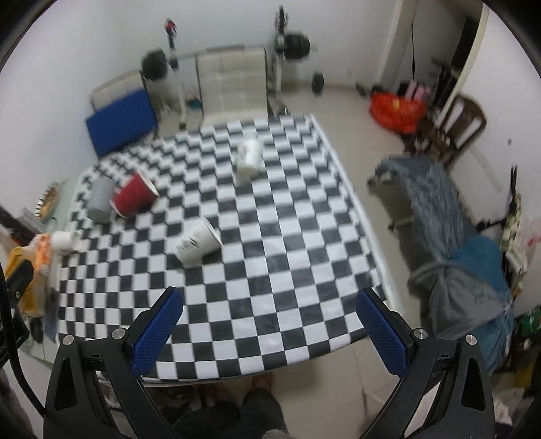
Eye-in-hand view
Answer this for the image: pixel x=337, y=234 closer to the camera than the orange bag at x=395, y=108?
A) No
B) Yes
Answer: B)
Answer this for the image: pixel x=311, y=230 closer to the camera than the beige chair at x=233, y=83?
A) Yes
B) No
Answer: A)
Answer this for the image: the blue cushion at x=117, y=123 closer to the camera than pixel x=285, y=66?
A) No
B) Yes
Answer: B)
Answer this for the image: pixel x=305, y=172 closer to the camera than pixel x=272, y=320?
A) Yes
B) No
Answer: B)
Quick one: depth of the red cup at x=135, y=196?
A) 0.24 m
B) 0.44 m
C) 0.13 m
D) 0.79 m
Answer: B)
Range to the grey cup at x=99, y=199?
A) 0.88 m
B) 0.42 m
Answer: B)
